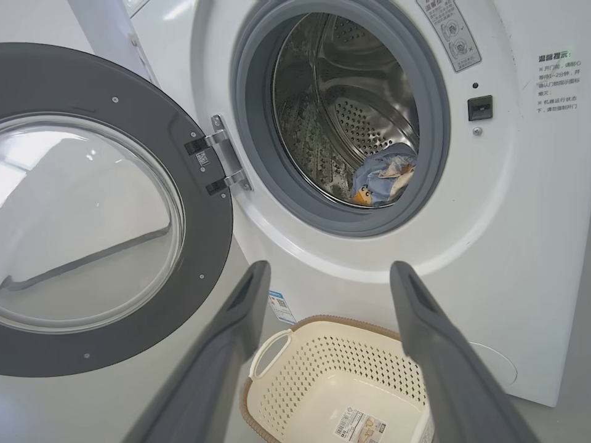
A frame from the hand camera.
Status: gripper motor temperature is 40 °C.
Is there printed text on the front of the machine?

Yes, there is.

I want to know how far the steel drum located at 357,93 is from the camera. [millimeters] Reply in plain English.

It's about 644 millimeters away.

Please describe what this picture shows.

The picture shows a gripper in front of an open front-loading washing machine with some fabric inside, and a light-coloured basket below it.

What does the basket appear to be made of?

The basket appears to be made of plastic.

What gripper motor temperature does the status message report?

40 °C.

